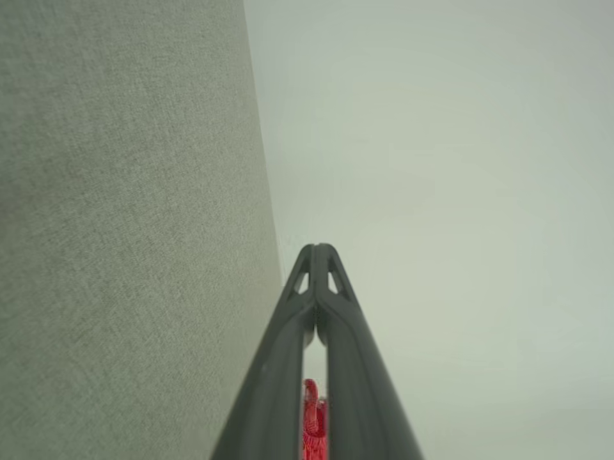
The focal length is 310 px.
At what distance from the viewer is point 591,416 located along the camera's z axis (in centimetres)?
71.5

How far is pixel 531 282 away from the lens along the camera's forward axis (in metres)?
0.602

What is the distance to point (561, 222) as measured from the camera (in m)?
0.538

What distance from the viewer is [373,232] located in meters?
0.636

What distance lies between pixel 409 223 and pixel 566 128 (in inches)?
11.38

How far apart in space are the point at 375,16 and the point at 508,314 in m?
0.621

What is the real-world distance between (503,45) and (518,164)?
0.189 meters

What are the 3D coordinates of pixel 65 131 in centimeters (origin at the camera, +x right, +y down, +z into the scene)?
(-9.0, -3.7, 11.4)

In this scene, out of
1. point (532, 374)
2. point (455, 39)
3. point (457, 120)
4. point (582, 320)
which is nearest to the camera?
point (455, 39)

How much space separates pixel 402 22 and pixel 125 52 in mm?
450

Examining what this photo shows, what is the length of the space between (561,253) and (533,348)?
0.805ft

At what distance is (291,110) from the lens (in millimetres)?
543

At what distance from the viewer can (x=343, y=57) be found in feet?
1.600

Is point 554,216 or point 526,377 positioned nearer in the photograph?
point 554,216

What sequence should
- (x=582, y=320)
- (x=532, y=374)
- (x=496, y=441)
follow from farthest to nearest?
(x=496, y=441) > (x=532, y=374) > (x=582, y=320)

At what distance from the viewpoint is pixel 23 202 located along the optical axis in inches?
4.11

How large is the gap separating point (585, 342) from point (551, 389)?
0.163 metres

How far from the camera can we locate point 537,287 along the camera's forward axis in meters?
0.606

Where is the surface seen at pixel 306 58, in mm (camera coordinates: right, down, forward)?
(-1, -278, 497)

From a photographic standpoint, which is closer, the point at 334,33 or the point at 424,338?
the point at 334,33

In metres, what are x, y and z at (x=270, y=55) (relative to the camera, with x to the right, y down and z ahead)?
(-0.060, -0.286, 0.502)

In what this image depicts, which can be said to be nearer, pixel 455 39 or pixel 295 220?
pixel 455 39

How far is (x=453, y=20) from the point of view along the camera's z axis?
43.8 centimetres
